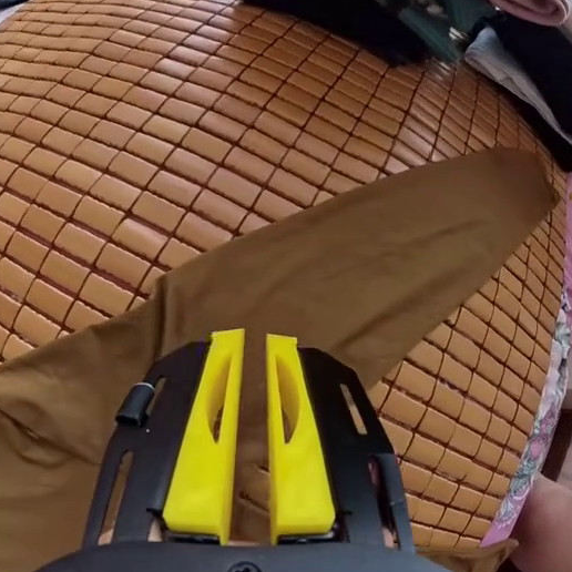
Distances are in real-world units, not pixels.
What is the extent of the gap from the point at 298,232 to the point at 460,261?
0.617 ft

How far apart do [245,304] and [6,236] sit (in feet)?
0.79

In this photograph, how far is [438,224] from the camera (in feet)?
1.06

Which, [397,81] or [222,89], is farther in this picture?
[397,81]

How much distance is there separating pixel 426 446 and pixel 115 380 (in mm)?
298

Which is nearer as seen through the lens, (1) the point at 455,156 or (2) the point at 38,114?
(2) the point at 38,114

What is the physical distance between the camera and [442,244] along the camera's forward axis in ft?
1.04

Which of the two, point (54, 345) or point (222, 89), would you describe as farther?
point (222, 89)

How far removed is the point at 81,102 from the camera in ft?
0.89

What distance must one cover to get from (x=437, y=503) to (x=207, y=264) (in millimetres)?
344

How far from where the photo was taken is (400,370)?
28.0cm

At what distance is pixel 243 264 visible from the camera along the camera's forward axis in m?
0.26

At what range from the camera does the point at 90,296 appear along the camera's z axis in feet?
0.77

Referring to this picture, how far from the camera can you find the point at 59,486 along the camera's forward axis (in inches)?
7.04

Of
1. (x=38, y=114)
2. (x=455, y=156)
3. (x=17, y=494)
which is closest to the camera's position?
(x=17, y=494)

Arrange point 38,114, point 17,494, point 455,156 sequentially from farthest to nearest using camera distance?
point 455,156
point 38,114
point 17,494

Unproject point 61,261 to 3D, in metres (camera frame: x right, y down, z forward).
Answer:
(-0.196, -0.029, 0.233)

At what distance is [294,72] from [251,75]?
0.180 feet

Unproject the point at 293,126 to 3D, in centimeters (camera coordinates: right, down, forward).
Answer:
(1.0, -17.2, 32.0)

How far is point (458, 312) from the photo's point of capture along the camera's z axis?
0.31 metres

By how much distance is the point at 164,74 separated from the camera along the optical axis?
0.30 metres

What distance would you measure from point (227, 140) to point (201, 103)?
0.06m

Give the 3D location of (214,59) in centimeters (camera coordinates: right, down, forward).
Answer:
(-7.8, -27.5, 32.0)
